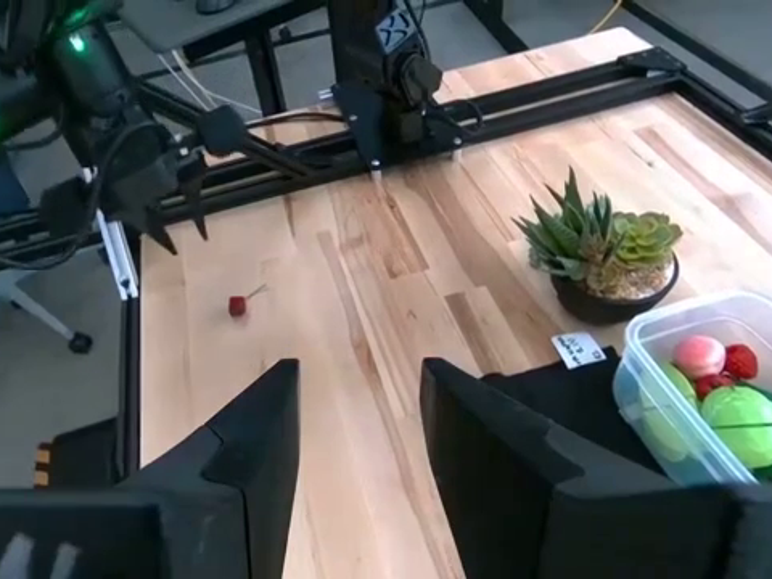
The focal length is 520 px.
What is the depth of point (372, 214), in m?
0.622
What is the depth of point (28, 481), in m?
1.374
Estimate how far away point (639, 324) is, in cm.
37.4
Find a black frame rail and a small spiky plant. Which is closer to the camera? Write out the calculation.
Black frame rail: at (648, 74), depth ≈ 69.5 cm
Small spiky plant: at (605, 248), depth ≈ 42.0 cm
Depths: 42.0 < 69.5
Answer: small spiky plant
